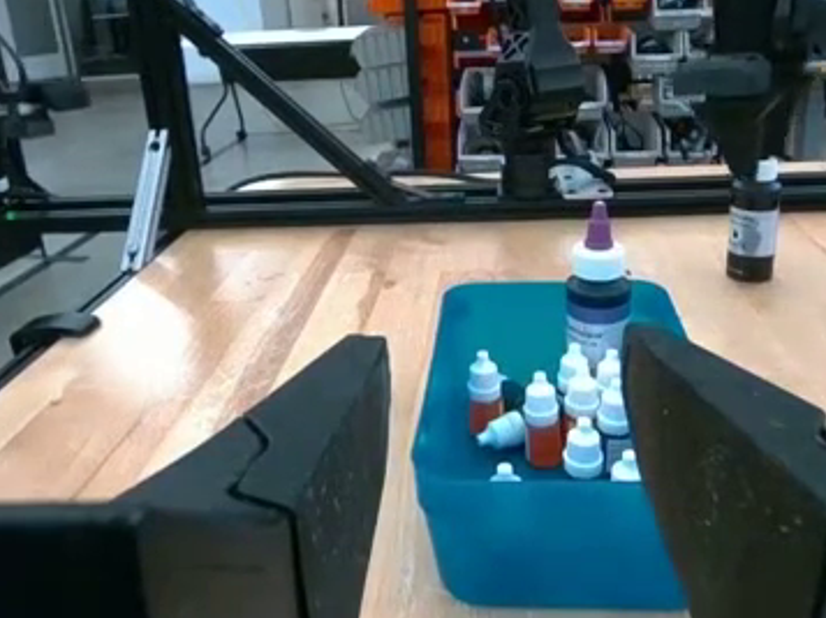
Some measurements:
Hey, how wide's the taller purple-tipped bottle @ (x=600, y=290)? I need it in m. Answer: 0.032 m
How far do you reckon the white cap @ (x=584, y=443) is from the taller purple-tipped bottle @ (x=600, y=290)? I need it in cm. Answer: 8.0 cm
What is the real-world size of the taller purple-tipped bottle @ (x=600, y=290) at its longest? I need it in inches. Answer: 3.3 in
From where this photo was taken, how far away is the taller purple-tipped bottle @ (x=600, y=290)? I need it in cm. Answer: 39.2 cm
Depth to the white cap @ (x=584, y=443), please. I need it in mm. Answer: 355 mm
